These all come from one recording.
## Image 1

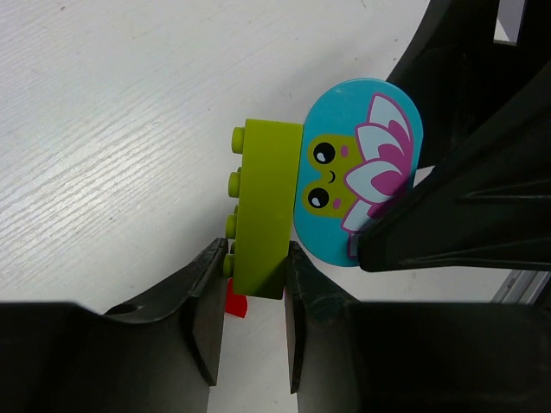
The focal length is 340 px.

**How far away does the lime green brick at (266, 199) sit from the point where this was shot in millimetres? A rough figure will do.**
around 118 mm

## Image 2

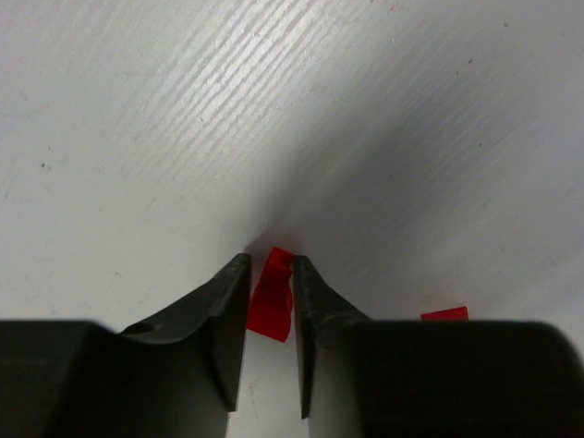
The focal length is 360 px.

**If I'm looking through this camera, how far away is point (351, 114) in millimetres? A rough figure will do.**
around 129 mm

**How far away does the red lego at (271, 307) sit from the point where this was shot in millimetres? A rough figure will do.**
around 147 mm

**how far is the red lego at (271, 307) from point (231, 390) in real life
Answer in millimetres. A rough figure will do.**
around 42 mm

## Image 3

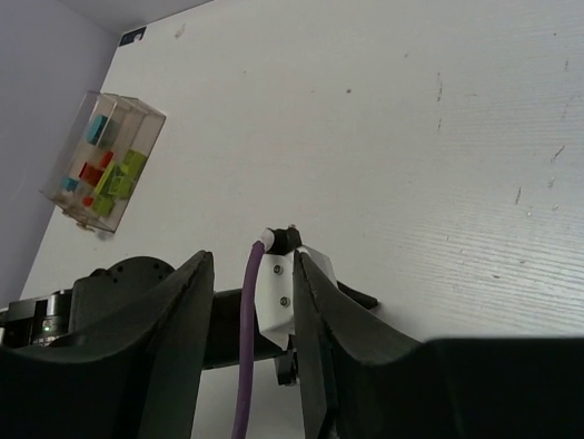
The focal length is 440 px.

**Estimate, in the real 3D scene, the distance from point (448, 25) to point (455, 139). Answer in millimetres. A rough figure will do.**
around 135 mm

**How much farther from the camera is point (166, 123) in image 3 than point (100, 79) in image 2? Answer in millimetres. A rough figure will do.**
619 mm

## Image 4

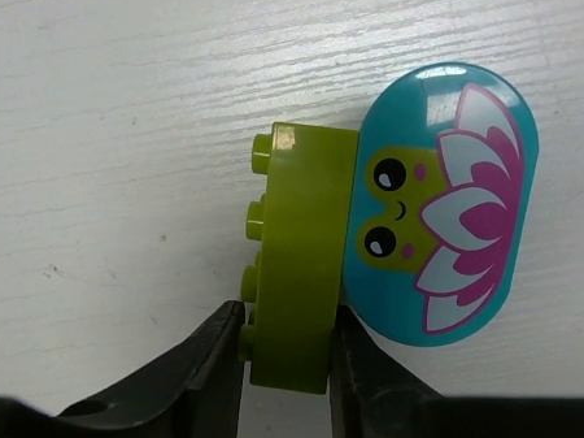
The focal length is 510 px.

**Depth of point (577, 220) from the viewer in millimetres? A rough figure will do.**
around 138 mm

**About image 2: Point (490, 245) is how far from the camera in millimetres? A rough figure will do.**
around 143 mm

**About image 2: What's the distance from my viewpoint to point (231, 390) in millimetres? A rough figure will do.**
around 109 mm

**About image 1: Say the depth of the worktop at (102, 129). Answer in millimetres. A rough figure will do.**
around 252 mm

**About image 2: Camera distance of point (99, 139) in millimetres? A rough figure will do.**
around 138 mm

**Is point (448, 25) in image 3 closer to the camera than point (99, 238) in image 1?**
nope

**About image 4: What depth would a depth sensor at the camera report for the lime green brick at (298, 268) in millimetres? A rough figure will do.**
around 117 mm

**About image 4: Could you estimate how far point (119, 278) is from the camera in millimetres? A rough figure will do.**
around 158 mm

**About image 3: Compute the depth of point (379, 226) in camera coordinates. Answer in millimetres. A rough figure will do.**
around 430 mm

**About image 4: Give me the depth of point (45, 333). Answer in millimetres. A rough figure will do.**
around 164 mm

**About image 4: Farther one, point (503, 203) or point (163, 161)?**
point (163, 161)

